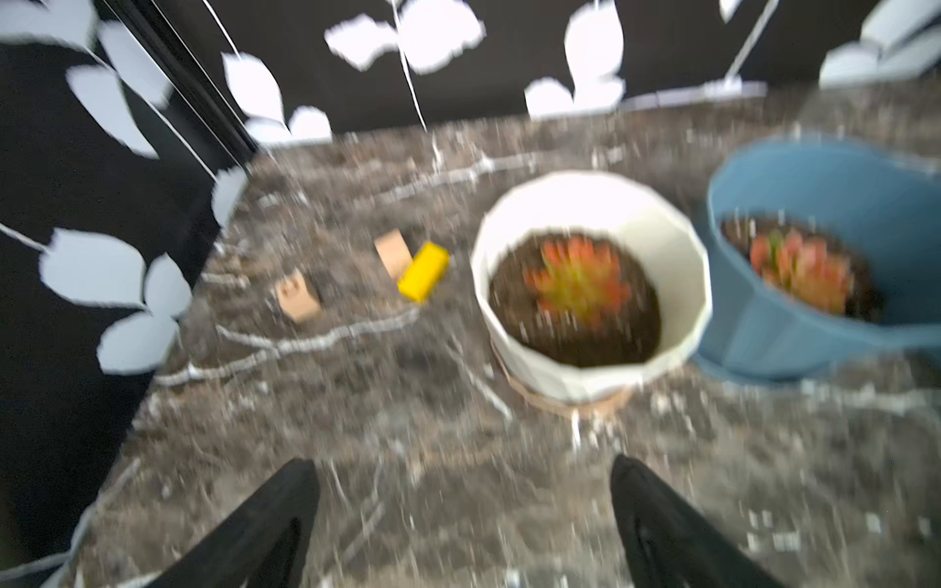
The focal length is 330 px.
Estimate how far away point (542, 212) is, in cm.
25.4
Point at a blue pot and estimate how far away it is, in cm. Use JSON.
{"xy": [776, 339], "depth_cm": 20.0}
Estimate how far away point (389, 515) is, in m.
0.257
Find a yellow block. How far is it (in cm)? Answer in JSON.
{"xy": [429, 264], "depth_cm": 35.1}
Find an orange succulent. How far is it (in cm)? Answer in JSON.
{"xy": [576, 284], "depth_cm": 21.9}
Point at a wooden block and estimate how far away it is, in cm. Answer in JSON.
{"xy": [299, 305], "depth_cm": 33.8}
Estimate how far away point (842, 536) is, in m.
0.219
